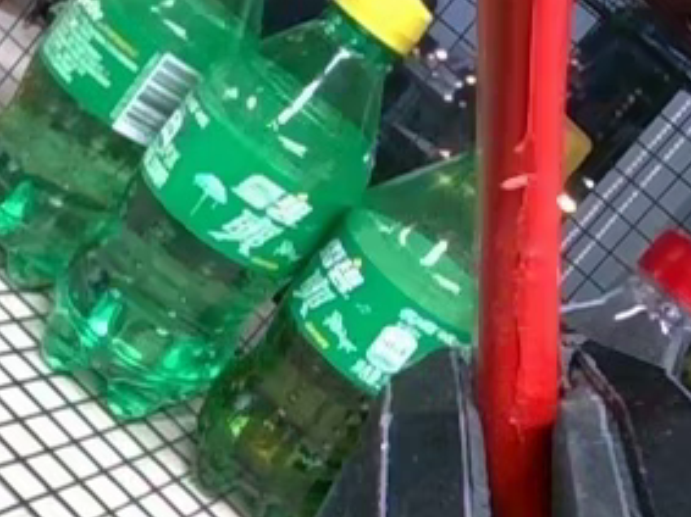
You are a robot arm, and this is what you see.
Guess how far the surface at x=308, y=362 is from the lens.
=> 29.2 centimeters
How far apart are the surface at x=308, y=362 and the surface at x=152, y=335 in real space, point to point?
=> 5.0 centimeters
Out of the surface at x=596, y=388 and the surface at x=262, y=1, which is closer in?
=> The surface at x=596, y=388
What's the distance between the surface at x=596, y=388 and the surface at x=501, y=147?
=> 2.5 centimeters
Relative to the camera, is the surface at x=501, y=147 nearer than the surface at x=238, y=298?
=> Yes
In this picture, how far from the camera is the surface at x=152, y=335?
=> 30.1 centimeters
